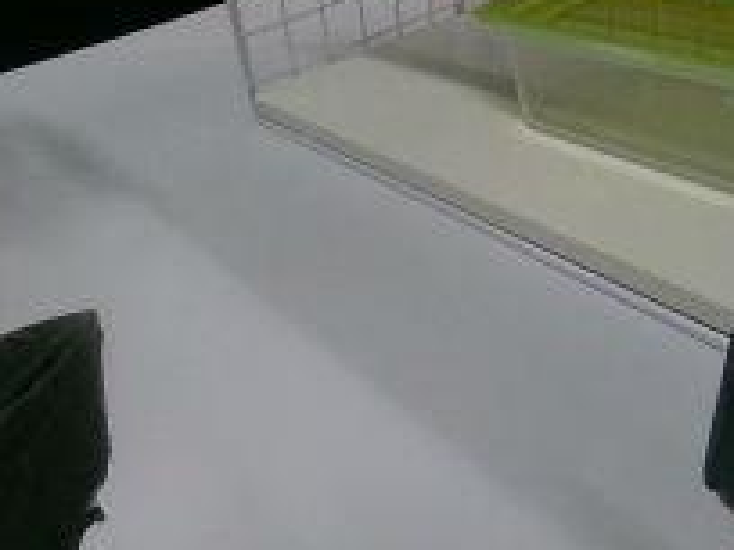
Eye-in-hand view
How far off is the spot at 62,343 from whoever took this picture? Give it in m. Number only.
0.076
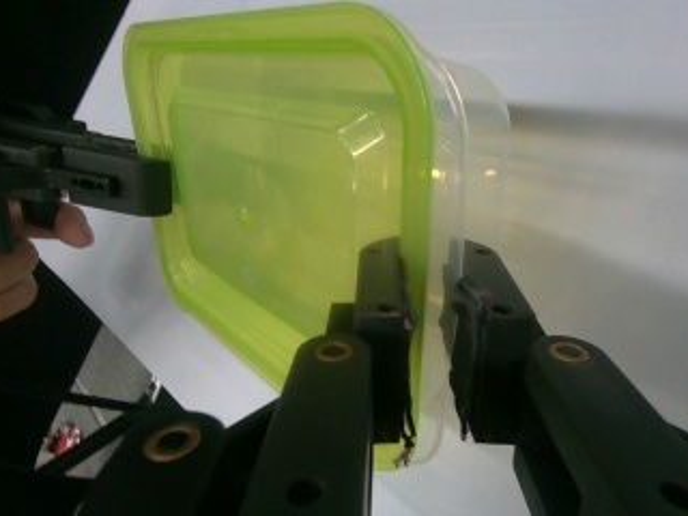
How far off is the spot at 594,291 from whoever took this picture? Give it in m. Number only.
0.136
